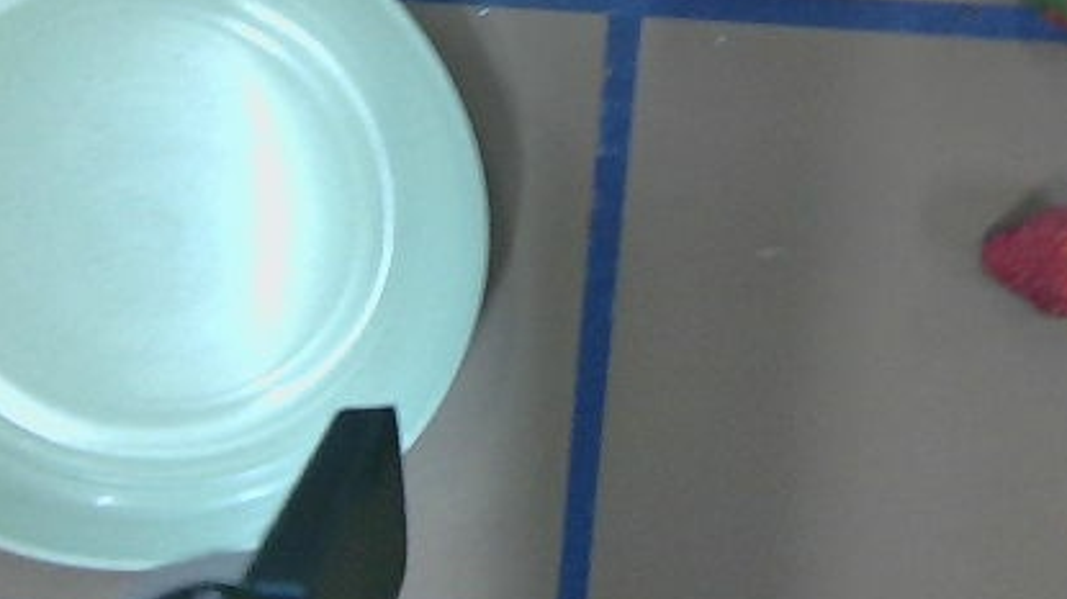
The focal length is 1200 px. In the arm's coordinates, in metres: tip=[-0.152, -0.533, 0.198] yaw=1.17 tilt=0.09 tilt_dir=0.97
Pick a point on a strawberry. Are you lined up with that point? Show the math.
Strawberry: pixel (1055, 258)
Where the gripper would land: (667, 123)
Error right in the picture ≈ 0.109 m
Error up in the picture ≈ -0.037 m
Picture right, in the arm's axes = (cos(yaw), sin(yaw)) = (cos(1.17), sin(1.17)) = (0.390, 0.921)
Picture up, in the arm's axes = (-sin(yaw), cos(yaw)) = (-0.921, 0.390)
Move = error right × picture right + error up × picture up = 0.109 × (0.390, 0.921) + (-0.037) × (-0.921, 0.390) = (0.077, 0.086) m
Target = tip + move = (-0.152, -0.533) + (0.077, 0.086) = (-0.075, -0.447) m
Distance to move = √(0.077² + 0.086²) = 0.115 m
Lined up (within 0.02 m)? 0.115 ≥ 0.02, so no
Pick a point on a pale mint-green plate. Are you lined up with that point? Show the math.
Pale mint-green plate: pixel (158, 196)
Where the gripper would land: (667, 123)
Error right in the picture ≈ -0.144 m
Error up in the picture ≈ -0.016 m
Picture right, in the arm's axes = (cos(yaw), sin(yaw)) = (cos(1.17), sin(1.17)) = (0.390, 0.921)
Picture up, in the arm's axes = (-sin(yaw), cos(yaw)) = (-0.921, 0.390)
Move = error right × picture right + error up × picture up = -0.144 × (0.390, 0.921) + (-0.016) × (-0.921, 0.390) = (-0.041, -0.139) m
Target = tip + move = (-0.152, -0.533) + (-0.041, -0.139) = (-0.193, -0.672) m
Distance to move = √((-0.041)² + (-0.139)²) = 0.145 m
Lined up (within 0.02 m)? 0.145 ≥ 0.02, so no
